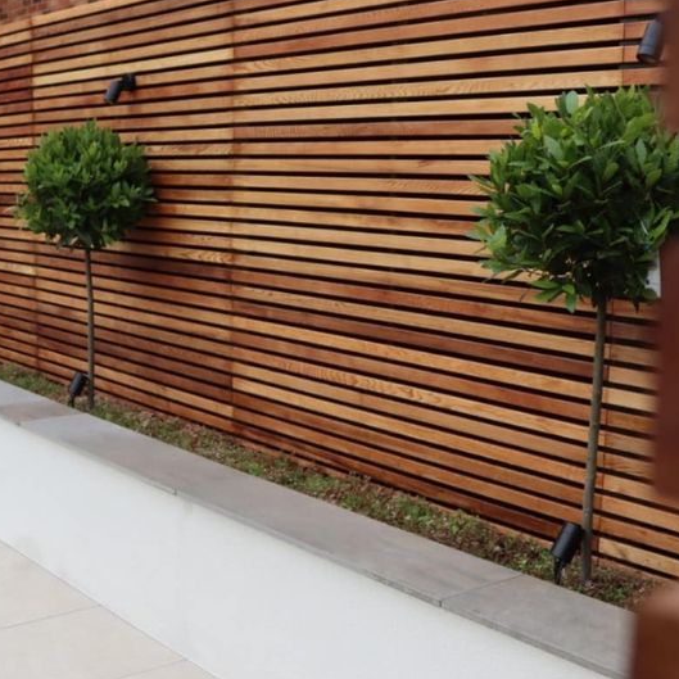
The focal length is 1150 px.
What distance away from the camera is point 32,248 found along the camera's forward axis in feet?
26.5

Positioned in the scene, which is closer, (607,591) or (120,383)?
(607,591)

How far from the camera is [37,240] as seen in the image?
792 centimetres

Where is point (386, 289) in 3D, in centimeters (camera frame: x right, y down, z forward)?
(21, -22, 504)

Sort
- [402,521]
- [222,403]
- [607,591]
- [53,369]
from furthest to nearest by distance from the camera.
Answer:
1. [53,369]
2. [222,403]
3. [402,521]
4. [607,591]

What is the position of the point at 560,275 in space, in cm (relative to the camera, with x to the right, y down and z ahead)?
(72, -21, 375)

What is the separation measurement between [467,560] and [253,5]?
3184 millimetres

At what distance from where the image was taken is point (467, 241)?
4.63 meters

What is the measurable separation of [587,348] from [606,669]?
1.50 metres

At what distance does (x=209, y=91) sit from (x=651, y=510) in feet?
10.9

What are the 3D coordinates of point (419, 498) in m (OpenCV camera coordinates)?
(0.34, 0.69, 4.99)

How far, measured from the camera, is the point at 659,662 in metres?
0.47

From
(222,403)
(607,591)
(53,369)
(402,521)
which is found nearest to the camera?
(607,591)

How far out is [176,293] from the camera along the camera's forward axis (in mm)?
6498

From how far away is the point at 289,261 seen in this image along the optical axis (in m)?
5.64

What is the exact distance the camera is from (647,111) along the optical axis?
142 inches

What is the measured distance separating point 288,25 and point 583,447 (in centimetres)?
255

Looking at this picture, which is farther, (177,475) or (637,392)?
(177,475)

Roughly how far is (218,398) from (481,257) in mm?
2167

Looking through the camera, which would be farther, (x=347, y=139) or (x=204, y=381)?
(x=204, y=381)

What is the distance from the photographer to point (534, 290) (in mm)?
4386

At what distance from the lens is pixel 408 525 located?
4.67 m

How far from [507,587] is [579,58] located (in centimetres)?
189
